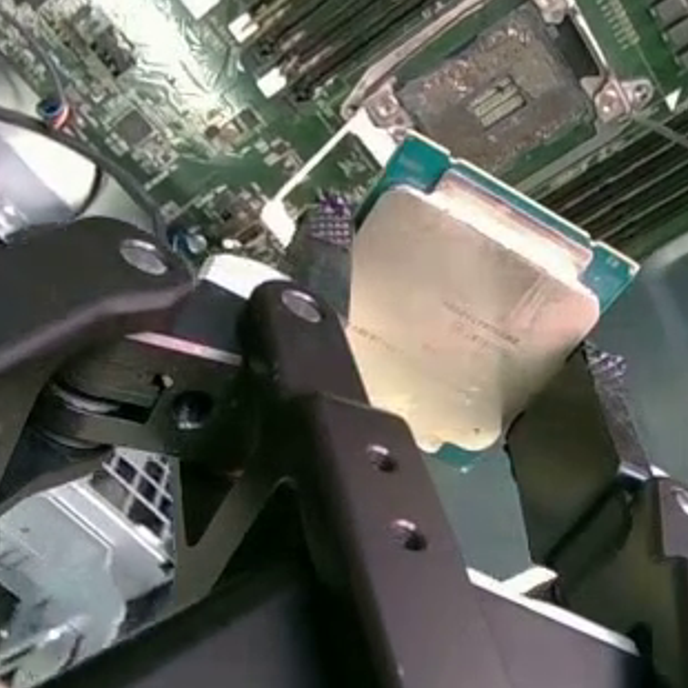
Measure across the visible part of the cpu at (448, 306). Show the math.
Real span ≈ 4.1 cm
Opposite edges: (351, 247), (554, 370)
Span in the image = √((554 − 351)² + (370 − 247)²) = 237 px
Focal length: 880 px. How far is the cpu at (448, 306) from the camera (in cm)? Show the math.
Depth = focal length × real span / span in the image = 880 × 4.1 / 237 = 15.2 cm
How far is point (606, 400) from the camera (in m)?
0.140
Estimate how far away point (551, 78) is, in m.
0.328
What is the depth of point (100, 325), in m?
0.093
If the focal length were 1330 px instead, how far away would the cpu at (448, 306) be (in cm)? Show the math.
Depth = focal length × real span / span in the image = 1330 × 4.1 / 237 = 23.0 cm
